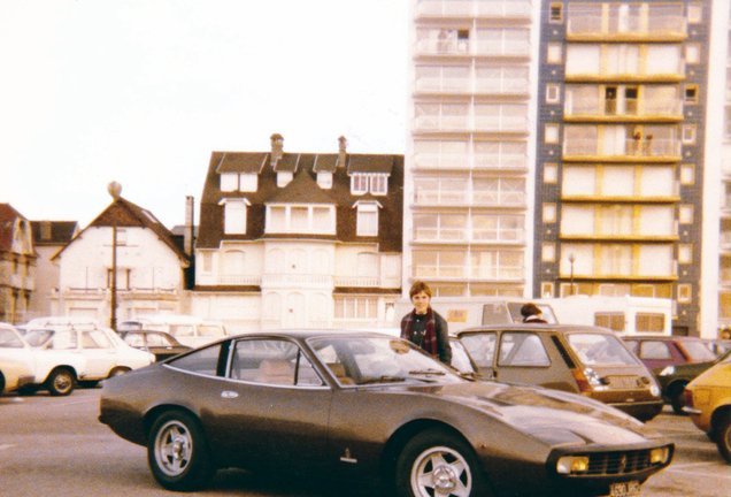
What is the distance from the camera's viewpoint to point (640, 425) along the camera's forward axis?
632cm

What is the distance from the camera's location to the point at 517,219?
182 ft

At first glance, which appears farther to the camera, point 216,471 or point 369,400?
point 216,471

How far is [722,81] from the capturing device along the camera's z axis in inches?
2176

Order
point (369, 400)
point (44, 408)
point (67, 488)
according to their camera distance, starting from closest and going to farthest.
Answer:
point (369, 400), point (67, 488), point (44, 408)

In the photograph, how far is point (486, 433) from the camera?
5.68 m

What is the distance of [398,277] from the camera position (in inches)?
2226

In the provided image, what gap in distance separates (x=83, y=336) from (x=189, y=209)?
39982 mm

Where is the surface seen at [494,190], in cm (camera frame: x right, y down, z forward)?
(853, -383, 5566)

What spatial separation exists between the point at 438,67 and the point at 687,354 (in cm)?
4043

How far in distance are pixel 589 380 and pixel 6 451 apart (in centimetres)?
696

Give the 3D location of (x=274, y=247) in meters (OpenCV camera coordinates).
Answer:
(-6.02, -0.04, 55.56)

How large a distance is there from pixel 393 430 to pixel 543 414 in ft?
3.50

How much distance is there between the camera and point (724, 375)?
1019cm

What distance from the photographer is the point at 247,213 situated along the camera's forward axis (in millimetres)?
57094

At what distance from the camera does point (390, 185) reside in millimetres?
58625

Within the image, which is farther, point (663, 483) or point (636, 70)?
point (636, 70)

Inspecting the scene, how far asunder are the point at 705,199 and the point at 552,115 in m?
11.4

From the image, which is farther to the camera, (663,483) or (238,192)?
(238,192)

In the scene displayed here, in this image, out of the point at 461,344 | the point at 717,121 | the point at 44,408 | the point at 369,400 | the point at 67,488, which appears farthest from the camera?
the point at 717,121

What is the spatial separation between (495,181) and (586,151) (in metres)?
6.25

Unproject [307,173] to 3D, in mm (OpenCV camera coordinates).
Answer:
(-3959, -5134, 57562)

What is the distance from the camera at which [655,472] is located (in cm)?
603
